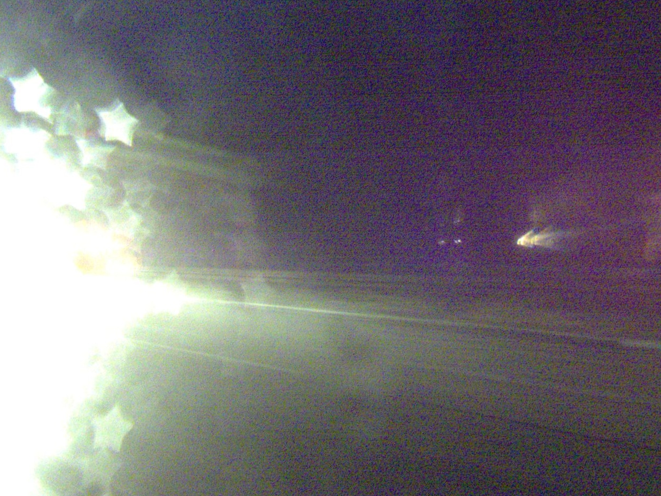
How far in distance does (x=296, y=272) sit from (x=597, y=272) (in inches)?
242

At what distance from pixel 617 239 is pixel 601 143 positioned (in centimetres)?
597

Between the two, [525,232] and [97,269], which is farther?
[525,232]

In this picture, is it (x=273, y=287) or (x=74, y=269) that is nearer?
(x=273, y=287)

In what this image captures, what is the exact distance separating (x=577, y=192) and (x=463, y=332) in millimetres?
23296

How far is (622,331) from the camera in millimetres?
8334

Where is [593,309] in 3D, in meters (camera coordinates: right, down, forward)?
(4.23, 0.97, 9.08)

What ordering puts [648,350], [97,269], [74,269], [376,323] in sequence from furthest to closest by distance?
[74,269] > [97,269] > [376,323] > [648,350]

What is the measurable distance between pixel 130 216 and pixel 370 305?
4968 cm

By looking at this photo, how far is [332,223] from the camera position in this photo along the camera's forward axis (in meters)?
40.1

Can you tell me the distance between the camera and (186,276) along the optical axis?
15.0 meters

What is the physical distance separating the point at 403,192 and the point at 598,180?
1483cm

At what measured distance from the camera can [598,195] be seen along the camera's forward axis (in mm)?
31102

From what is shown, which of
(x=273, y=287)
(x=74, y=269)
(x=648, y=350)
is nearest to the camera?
(x=648, y=350)

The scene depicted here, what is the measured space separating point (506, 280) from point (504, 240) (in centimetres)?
2186

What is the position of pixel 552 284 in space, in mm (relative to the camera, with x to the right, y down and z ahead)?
(3689, 589, 9303)

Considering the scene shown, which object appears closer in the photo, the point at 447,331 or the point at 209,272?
the point at 447,331

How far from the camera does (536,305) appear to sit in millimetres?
9691

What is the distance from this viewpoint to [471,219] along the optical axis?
3522 cm

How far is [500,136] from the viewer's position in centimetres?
3147

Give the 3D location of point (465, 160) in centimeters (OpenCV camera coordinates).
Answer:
(836, -532, 3402)

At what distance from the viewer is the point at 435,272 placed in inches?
476

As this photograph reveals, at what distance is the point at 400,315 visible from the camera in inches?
407
